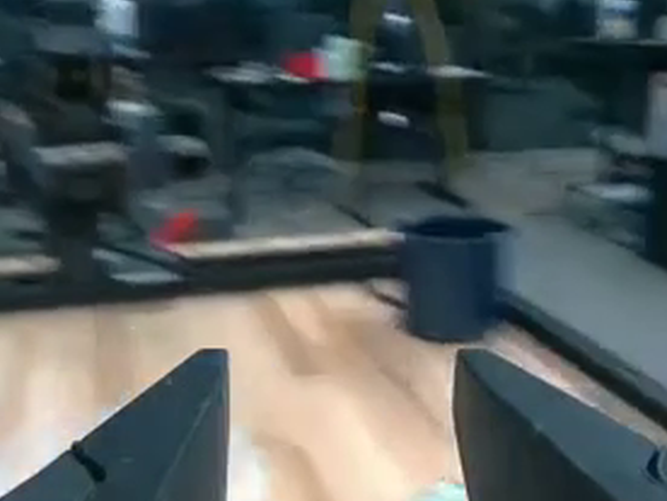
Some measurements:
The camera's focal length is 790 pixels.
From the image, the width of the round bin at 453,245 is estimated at 8.0 cm.
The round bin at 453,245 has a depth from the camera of 62.9 cm.
